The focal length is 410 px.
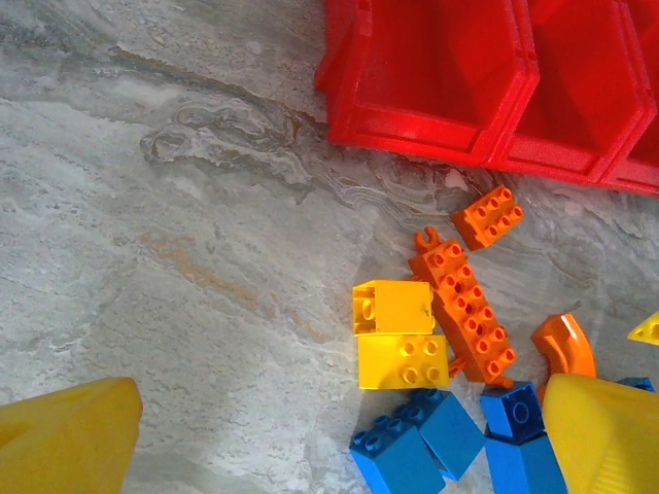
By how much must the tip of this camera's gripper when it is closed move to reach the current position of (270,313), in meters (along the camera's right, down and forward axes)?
(-0.039, 0.004, 0.148)

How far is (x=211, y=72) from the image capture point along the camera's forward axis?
0.861 ft

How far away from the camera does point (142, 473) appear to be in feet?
0.648

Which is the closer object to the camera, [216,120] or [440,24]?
[216,120]

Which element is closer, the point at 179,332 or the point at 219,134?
the point at 179,332

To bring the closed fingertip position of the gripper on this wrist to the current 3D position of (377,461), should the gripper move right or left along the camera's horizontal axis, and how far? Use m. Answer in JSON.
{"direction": "right", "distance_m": 0.021}

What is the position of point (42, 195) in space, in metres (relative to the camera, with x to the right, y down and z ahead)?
(-0.153, -0.028, 0.209)

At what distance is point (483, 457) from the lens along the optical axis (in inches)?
10.70

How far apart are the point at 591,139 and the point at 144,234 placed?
0.348 meters

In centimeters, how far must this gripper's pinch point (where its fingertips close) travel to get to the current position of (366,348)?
16.0

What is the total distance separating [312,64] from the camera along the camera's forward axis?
0.295 m

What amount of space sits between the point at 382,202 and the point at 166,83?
0.526ft

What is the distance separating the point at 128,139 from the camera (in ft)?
0.762

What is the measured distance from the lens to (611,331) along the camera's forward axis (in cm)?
34.9

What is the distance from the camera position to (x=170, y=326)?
218mm

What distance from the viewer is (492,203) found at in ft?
0.998

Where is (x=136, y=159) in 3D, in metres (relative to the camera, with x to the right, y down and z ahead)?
(-0.114, -0.051, 0.232)

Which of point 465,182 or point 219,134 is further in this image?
point 465,182

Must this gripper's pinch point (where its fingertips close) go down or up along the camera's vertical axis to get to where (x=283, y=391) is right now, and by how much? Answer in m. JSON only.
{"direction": "down", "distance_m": 0.048}

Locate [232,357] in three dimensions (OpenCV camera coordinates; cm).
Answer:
(-5.7, 6.2, 22.6)

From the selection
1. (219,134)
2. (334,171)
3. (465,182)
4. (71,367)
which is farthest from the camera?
(465,182)

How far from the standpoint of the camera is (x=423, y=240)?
28.2cm

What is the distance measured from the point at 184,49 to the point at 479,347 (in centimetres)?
27.2

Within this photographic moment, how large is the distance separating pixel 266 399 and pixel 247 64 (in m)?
0.217

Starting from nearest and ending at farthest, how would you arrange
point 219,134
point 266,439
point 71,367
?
1. point 71,367
2. point 266,439
3. point 219,134

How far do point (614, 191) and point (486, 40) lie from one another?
0.226 metres

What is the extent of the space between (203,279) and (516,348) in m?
0.233
